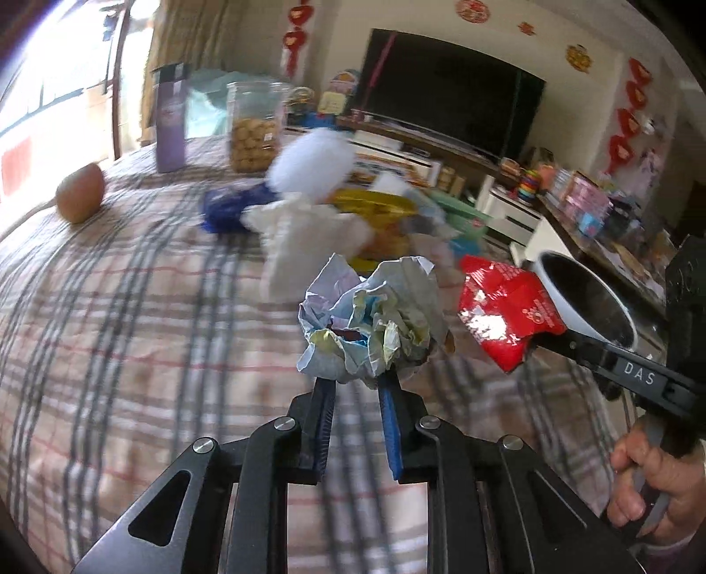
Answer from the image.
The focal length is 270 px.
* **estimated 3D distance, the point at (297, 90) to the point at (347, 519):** 87.4 inches
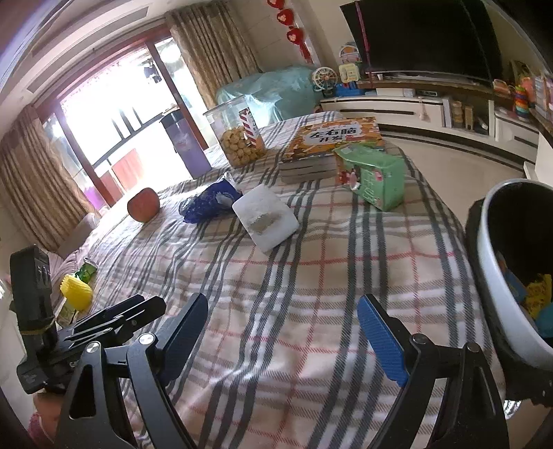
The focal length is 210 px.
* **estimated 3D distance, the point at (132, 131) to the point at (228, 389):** 147.0 inches
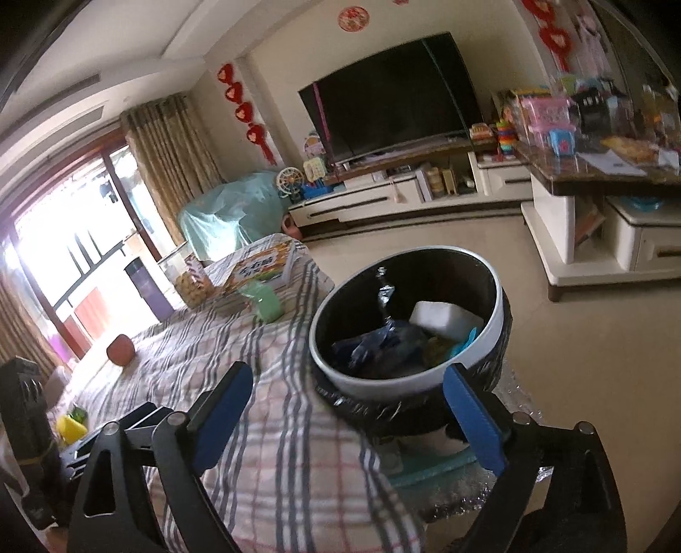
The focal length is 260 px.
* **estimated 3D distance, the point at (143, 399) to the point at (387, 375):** 16.5 inches
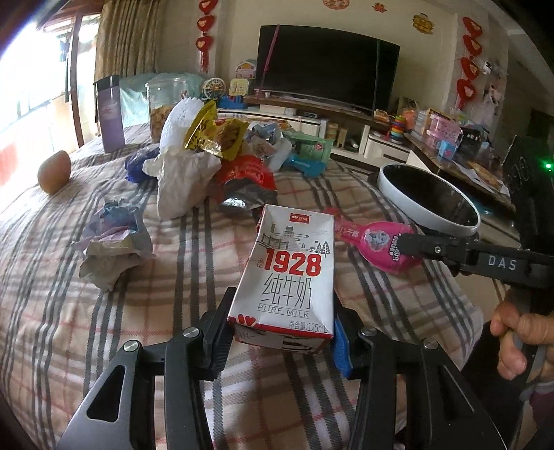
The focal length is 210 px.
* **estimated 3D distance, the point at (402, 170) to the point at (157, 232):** 15.9 inches
